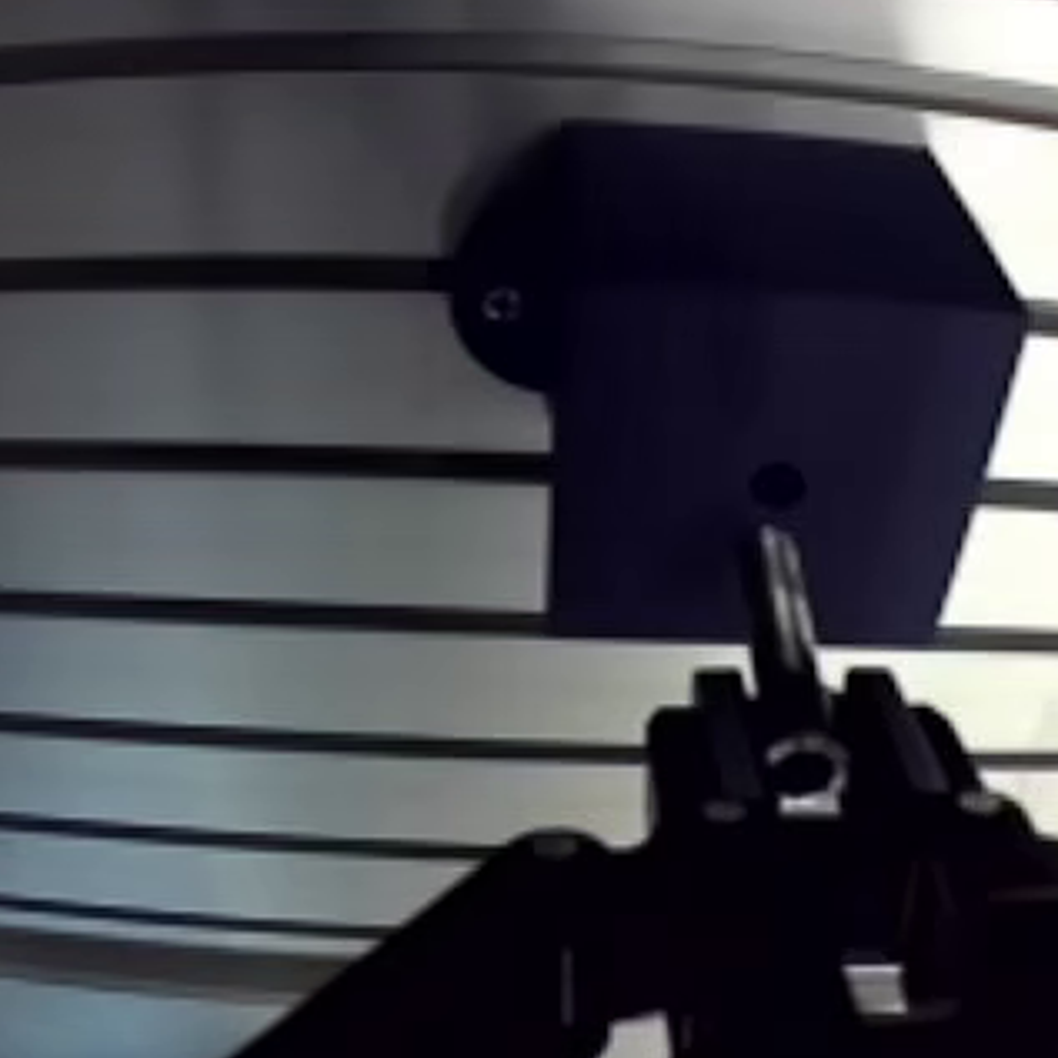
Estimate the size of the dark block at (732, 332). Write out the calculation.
Actual size ~ 9.8 cm
Endpoints: (717, 638), (742, 132)
Size in pixels = sqrt((742 - 717)**2 + (638 - 132)**2) = 507 px
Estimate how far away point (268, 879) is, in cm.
41.0
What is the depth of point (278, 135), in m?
0.242
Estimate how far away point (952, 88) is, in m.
0.239
